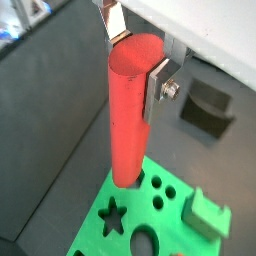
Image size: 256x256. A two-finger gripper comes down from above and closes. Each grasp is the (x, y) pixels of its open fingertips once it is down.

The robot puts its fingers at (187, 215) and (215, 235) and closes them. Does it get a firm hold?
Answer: No

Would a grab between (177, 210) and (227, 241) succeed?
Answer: Yes

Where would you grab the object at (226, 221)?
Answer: [[192, 233], [210, 203]]

